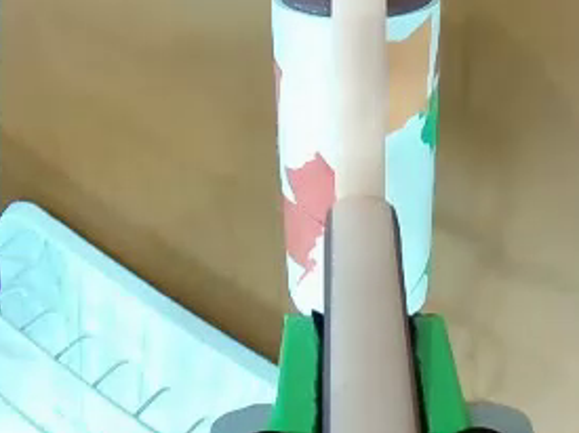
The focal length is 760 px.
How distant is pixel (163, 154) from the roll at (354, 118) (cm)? 20.8
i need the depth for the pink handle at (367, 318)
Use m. 0.130
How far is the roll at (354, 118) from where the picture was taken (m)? 0.156
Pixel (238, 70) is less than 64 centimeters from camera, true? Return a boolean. true
